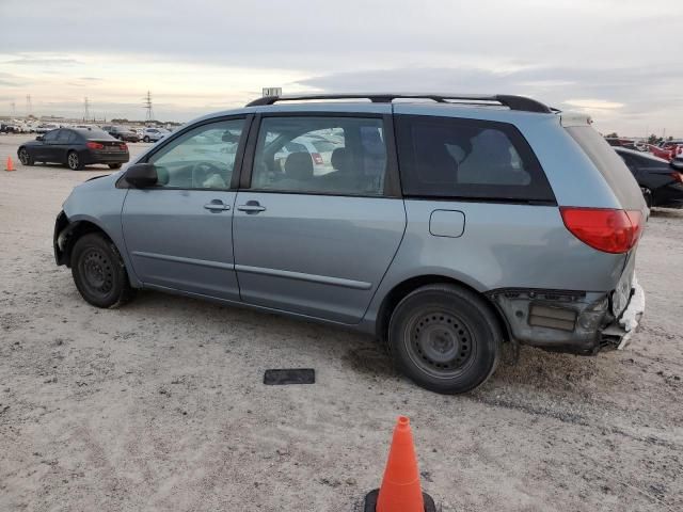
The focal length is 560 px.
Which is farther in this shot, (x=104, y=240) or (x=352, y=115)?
(x=104, y=240)

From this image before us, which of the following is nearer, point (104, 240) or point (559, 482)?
point (559, 482)

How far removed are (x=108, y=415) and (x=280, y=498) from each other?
1269 mm

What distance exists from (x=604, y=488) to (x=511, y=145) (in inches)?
73.3

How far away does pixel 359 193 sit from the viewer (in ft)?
11.9

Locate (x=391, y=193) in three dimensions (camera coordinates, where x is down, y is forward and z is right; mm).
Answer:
(-392, 3496, 312)

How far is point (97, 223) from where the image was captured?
15.5 feet

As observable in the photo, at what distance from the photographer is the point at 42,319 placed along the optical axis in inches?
184

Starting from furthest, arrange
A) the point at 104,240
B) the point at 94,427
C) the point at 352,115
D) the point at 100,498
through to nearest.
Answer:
1. the point at 104,240
2. the point at 352,115
3. the point at 94,427
4. the point at 100,498

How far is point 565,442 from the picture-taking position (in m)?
3.04

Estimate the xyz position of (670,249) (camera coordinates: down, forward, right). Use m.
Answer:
(-0.10, 8.22, 4.87)

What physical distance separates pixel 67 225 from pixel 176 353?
185cm

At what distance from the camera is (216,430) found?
307cm

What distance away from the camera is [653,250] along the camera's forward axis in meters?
8.08

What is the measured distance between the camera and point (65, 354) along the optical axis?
400 cm

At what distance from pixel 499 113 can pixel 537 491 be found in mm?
2076

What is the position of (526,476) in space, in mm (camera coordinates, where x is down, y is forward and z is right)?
(1084, 2736, 911)

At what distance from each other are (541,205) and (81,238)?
389 cm

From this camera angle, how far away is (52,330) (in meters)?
4.44

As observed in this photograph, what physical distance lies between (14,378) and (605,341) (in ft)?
12.1

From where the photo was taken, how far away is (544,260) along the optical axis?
3.07 metres

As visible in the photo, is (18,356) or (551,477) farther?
(18,356)

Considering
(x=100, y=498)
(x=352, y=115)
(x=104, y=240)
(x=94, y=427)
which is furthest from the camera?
(x=104, y=240)
